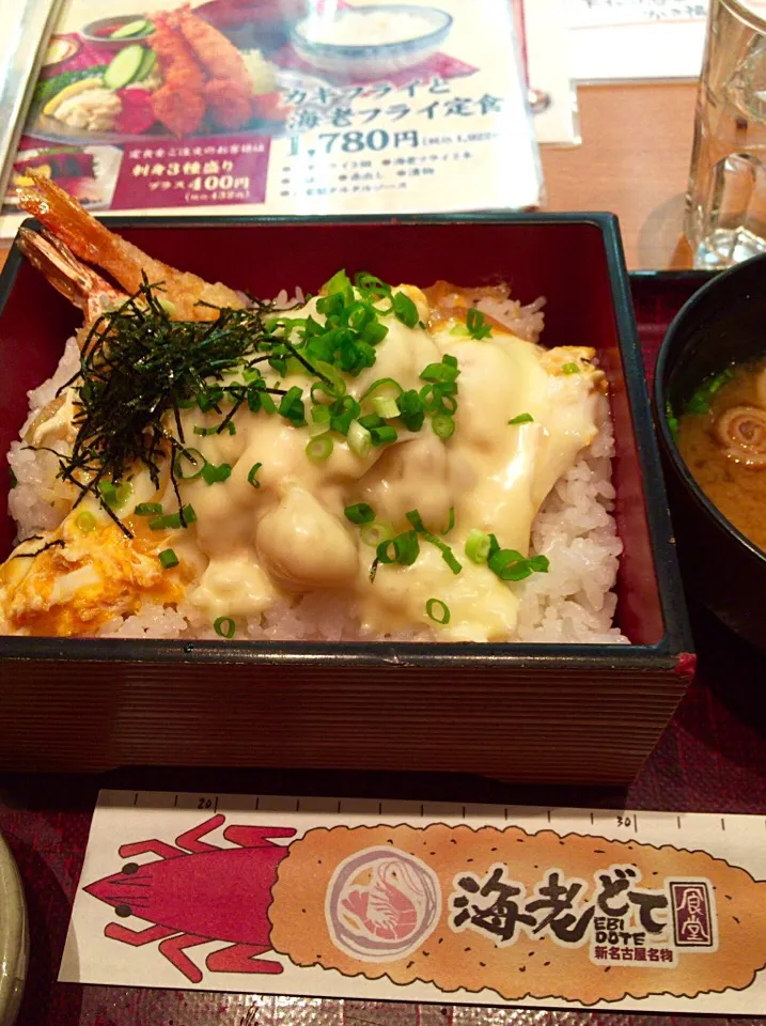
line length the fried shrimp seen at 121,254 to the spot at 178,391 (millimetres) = 54
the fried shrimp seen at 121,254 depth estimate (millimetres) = 300
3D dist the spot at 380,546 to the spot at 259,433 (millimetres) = 37
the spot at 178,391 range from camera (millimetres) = 268
